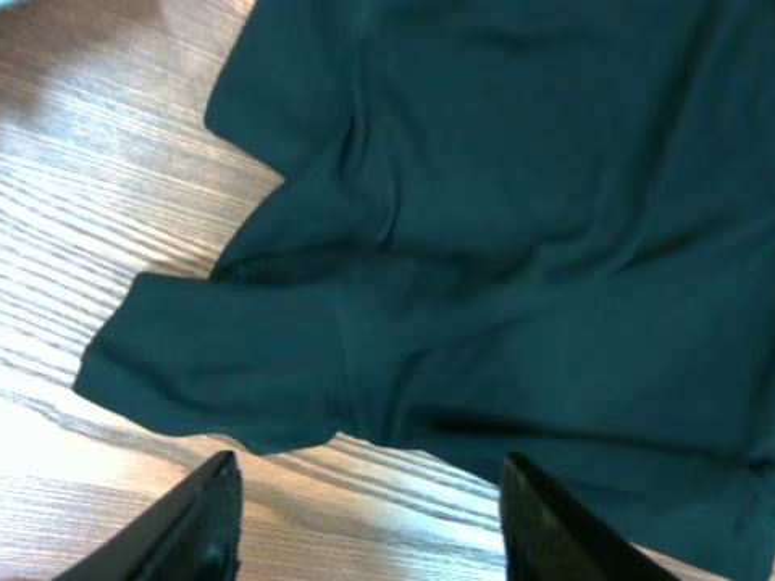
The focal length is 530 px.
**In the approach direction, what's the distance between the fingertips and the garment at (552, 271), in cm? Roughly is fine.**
25 centimeters

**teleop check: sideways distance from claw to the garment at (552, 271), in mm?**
right: 117 millimeters

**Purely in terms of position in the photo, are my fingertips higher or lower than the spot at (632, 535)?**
higher

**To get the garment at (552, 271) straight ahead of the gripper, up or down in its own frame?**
down

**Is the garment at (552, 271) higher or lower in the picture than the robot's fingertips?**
higher

